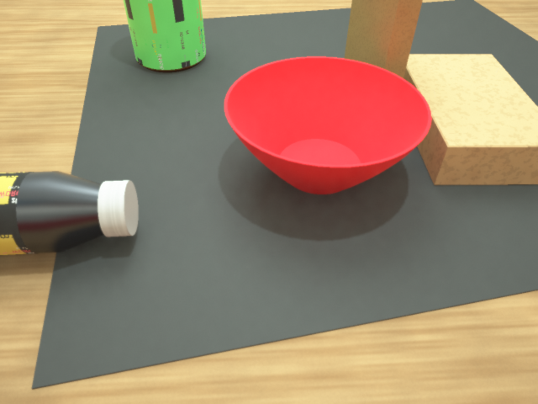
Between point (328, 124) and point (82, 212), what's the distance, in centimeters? About 17.4 cm
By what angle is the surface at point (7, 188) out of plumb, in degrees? About 80 deg
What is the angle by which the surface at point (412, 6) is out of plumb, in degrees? About 0 deg
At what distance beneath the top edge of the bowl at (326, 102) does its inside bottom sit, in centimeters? About 4.6 cm
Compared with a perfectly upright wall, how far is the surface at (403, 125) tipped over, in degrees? About 33 deg
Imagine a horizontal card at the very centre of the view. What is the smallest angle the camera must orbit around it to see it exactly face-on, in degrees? About 46 deg
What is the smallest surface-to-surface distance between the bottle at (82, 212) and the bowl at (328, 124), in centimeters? About 6.3 cm
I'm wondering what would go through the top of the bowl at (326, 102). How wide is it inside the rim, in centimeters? About 11.8 cm
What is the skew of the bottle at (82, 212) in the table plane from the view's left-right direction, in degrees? About 4 deg
